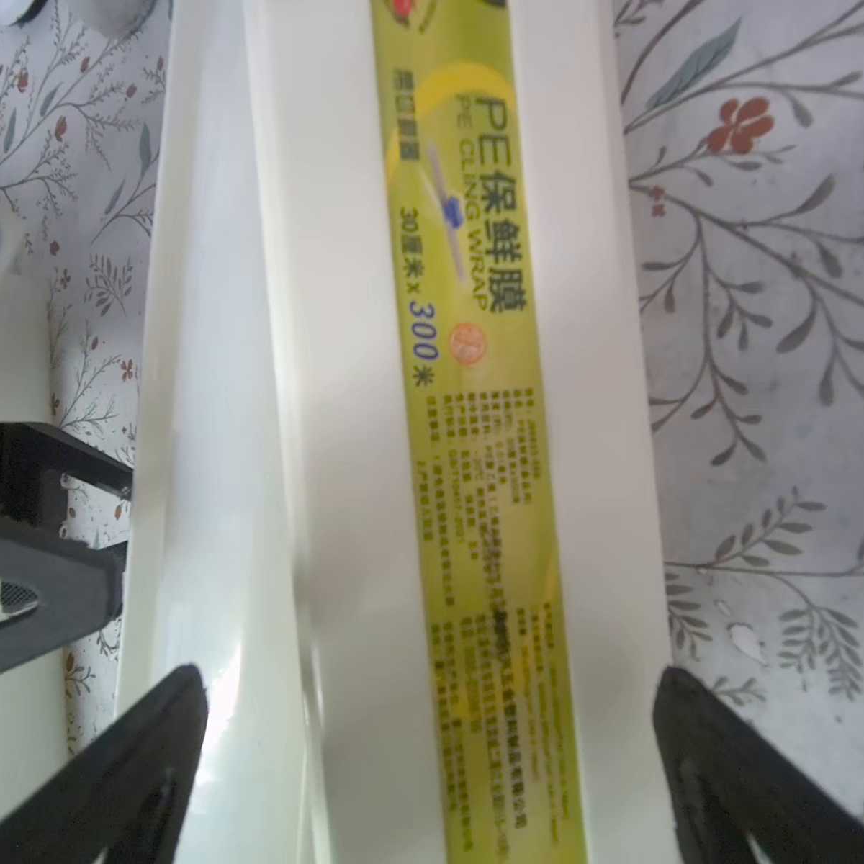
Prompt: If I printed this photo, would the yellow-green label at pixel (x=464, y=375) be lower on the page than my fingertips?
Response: No.

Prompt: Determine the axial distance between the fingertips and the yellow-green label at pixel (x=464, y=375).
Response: Estimated 1.4 inches.

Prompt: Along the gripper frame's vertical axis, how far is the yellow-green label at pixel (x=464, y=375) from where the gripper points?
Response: It's 2.0 inches up in the gripper's frame.

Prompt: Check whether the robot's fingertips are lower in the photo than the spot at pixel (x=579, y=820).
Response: No.

